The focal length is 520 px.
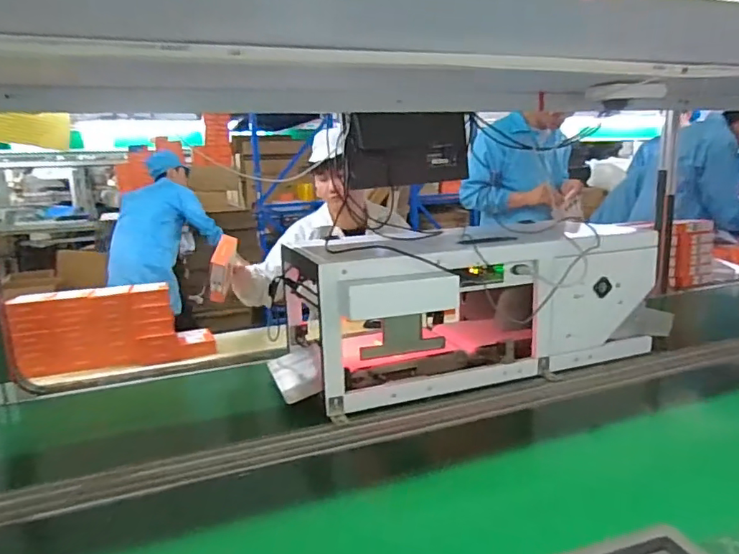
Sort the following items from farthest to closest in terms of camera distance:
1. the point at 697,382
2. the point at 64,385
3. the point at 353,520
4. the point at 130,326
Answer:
1. the point at 697,382
2. the point at 130,326
3. the point at 64,385
4. the point at 353,520

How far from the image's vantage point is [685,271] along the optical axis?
1919 millimetres

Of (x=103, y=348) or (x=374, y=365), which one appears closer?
(x=374, y=365)

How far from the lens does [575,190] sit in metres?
2.179

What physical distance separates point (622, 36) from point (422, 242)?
29.52 inches

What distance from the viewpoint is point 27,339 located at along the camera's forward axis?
1.301 m

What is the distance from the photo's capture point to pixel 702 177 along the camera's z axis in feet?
7.561

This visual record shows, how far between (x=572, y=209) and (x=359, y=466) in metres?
1.450

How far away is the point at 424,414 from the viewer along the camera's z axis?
1.099 metres

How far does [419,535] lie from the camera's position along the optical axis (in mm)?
908

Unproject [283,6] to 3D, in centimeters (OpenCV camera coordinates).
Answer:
(-21.1, -66.6, 127.9)

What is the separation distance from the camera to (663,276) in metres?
1.935

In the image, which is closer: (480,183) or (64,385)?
(64,385)

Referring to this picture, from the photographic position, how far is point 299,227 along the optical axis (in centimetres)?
179.9

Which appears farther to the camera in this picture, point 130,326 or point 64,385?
point 130,326

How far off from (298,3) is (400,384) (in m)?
0.963

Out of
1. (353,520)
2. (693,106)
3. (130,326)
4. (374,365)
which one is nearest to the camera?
(353,520)

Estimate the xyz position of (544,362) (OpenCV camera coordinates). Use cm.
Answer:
(40.9, 19.9, 121.7)

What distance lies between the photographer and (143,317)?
4.637 ft

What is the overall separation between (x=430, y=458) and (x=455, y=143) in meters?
0.848

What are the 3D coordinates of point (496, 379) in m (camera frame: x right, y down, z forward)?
(0.286, 0.231, 1.174)

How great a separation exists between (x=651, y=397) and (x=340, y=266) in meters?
1.515
